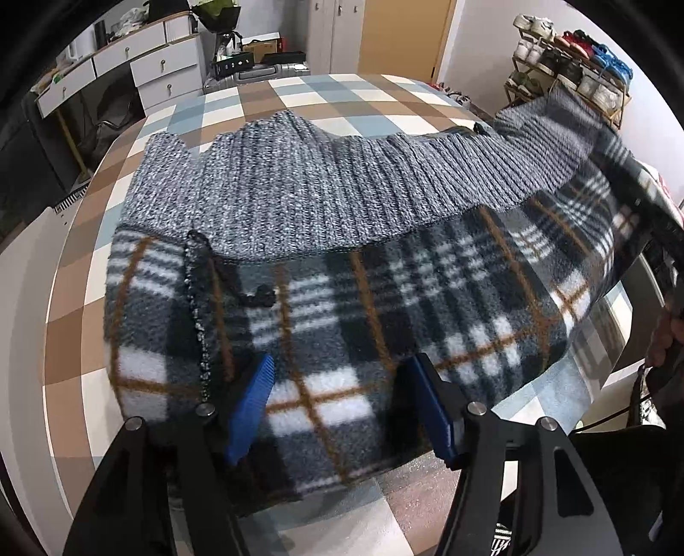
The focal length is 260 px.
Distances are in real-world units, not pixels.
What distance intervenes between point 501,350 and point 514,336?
1.2 cm

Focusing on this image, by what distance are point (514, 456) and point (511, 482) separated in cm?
10.5

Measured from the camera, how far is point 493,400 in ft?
0.38

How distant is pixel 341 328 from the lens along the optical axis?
12.7cm

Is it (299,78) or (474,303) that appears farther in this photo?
(299,78)

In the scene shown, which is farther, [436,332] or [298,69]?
[298,69]

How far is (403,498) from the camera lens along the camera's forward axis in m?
0.12

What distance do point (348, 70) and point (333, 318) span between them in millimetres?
1556

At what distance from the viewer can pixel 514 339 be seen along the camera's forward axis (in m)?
0.12

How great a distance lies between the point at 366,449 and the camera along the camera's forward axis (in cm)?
10.0

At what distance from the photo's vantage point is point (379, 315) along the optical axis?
0.13 m

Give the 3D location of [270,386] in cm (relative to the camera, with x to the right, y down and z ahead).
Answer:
(-3.2, 4.2, 10.8)

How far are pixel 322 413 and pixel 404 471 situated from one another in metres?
0.07

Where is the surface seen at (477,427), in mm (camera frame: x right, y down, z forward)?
(44, 44, 69)

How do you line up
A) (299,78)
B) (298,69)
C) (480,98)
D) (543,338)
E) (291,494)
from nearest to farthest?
1. (291,494)
2. (543,338)
3. (299,78)
4. (298,69)
5. (480,98)

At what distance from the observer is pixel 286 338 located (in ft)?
0.40

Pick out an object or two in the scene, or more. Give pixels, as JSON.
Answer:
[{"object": "garment", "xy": [342, 239]}, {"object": "checked worktop", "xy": [69, 342]}]

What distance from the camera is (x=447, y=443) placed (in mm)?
69
